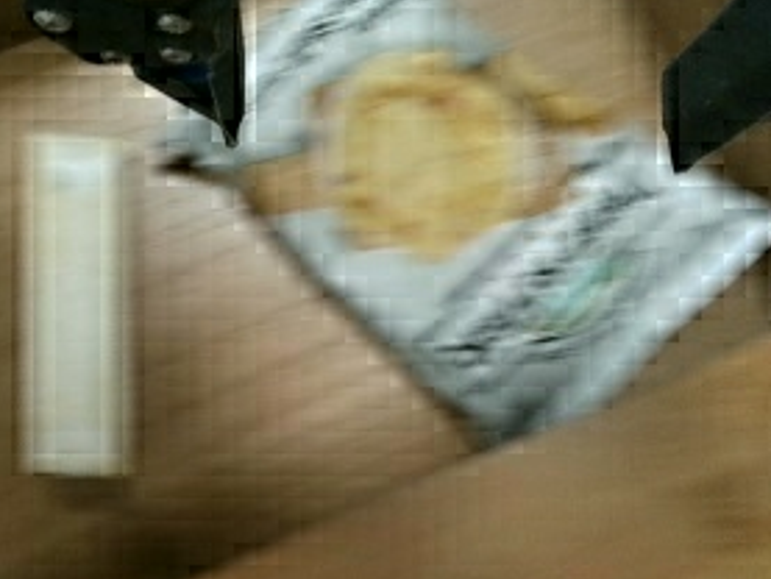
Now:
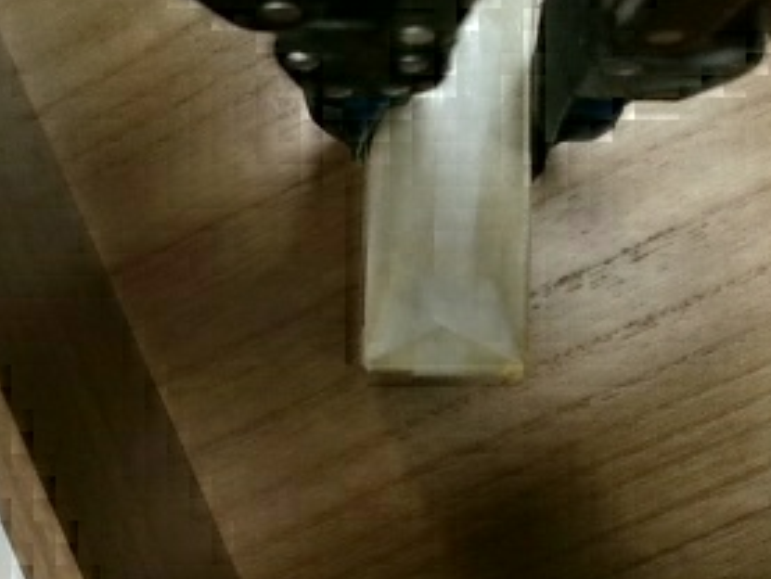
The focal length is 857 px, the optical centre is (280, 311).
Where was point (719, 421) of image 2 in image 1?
[266, 496]
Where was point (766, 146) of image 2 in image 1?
[294, 333]
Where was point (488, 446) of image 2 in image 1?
[130, 511]
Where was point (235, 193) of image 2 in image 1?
out of view
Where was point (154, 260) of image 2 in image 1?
out of view
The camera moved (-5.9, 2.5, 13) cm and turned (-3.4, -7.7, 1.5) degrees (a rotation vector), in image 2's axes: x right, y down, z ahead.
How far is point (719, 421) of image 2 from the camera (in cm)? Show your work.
Match in image 1: (266, 496)
Lens distortion: small
Corrected for the turn = (266, 496) rotated by (3.4, 7.7, -1.5) degrees = (385, 443)
Shift in x = 385 - 719 = -334 px
Pixels from centre = 385 - 280 = 105 px
Depth = (focal length * move right - pixels from centre * move ahead) / shift = (857 * (-5.9) - 105 * 13) / (-334) = (-5056.3 - 1365) / (-334) = -6421.3 / (-334) = 19.2 cm
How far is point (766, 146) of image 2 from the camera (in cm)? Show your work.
Match in image 1: (294, 333)
Lens distortion: small
Corrected for the turn = (294, 333) rotated by (3.4, 7.7, -1.5) degrees = (410, 280)
Shift in x = 410 - 766 = -356 px
Pixels from centre = 410 - 280 = 130 px
Depth = (focal length * move right - pixels from centre * move ahead) / shift = (857 * (-5.9) - 130 * 13) / (-356) = (-5056.3 - 1690) / (-356) = -6746.3 / (-356) = 19.0 cm
